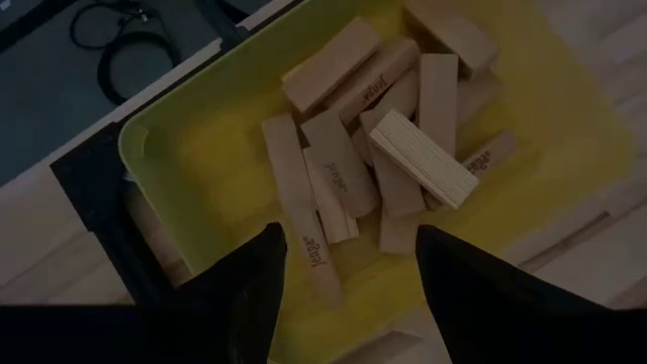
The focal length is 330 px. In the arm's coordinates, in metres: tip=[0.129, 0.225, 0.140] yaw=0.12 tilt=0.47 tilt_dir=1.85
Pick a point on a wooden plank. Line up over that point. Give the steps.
Wooden plank: at (338, 221)
Going straight down, the gripper lands at: (355, 231)
Gap right in the picture ≈ -0.012 m
Gap up in the picture ≈ 0.007 m
Picture right, in the arm's axes = (cos(yaw), sin(yaw)) = (cos(0.12), sin(0.12)) = (0.993, 0.120)
Picture up, in the arm's axes = (-sin(yaw), cos(yaw)) = (-0.120, 0.993)
Move = gap right * picture right + gap up * picture up = -0.012 * (0.993, 0.120) + 0.007 * (-0.120, 0.993) = (-0.013, 0.006) m
Target = tip + move = (0.129, 0.225) + (-0.013, 0.006) = (0.116, 0.231) m
Length of the move = sqrt((-0.013)^2 + 0.006^2) = 0.014 m
Lined up to begin with (within 0.02 m)? 0.014 < 0.02, so yes
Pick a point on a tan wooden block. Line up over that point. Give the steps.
Tan wooden block: at (380, 71)
Going straight down, the gripper lands at: (355, 231)
Gap right in the picture ≈ 0.019 m
Gap up in the picture ≈ 0.109 m
Picture right, in the arm's axes = (cos(yaw), sin(yaw)) = (cos(0.12), sin(0.12)) = (0.993, 0.120)
Picture up, in the arm's axes = (-sin(yaw), cos(yaw)) = (-0.120, 0.993)
Move = gap right * picture right + gap up * picture up = 0.019 * (0.993, 0.120) + 0.109 * (-0.120, 0.993) = (0.006, 0.111) m
Target = tip + move = (0.129, 0.225) + (0.006, 0.111) = (0.135, 0.336) m
Length of the move = sqrt(0.006^2 + 0.111^2) = 0.111 m
Lined up to begin with (within 0.02 m)? 0.111 >= 0.02, so no
